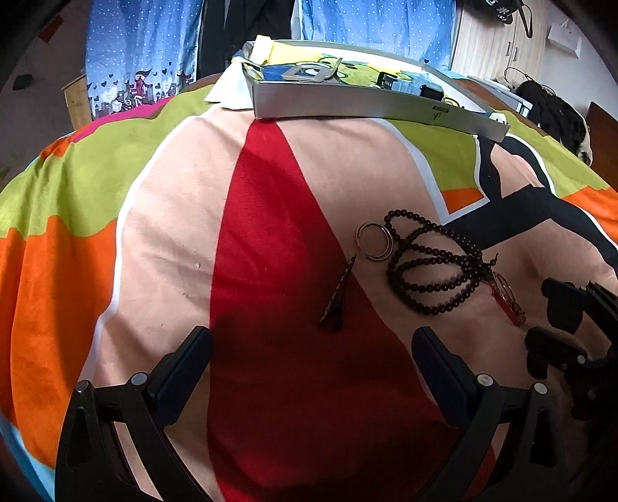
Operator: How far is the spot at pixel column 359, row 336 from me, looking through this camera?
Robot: 5.3 inches
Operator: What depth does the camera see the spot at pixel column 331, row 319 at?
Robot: 5.5 inches
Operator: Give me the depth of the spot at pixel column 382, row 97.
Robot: 6.4 inches
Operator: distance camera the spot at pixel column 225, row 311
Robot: 5.0 inches
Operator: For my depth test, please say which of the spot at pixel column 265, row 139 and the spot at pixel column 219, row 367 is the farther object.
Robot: the spot at pixel column 265, row 139
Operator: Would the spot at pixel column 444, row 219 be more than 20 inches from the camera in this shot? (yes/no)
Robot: no
